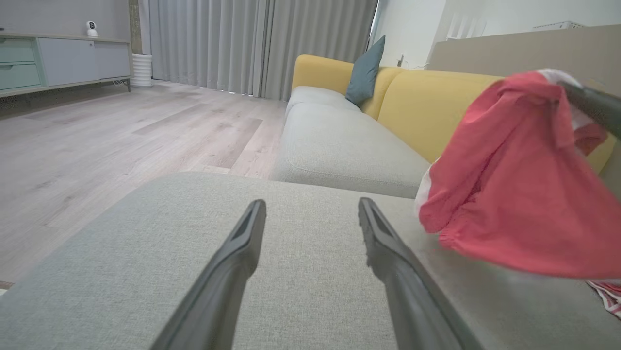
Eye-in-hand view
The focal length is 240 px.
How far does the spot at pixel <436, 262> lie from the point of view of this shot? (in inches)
The camera is 12.6 inches from the spot at pixel <436, 262>.

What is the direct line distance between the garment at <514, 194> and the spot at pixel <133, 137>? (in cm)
Roughly 181.1 centimetres in a straight line.

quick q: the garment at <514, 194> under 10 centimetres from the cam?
No.

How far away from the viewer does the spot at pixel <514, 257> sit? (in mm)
Roughly 226 millimetres.

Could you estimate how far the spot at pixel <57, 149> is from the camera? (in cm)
115.4 centimetres from the camera.

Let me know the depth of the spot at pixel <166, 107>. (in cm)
Looks like 218.2 centimetres.

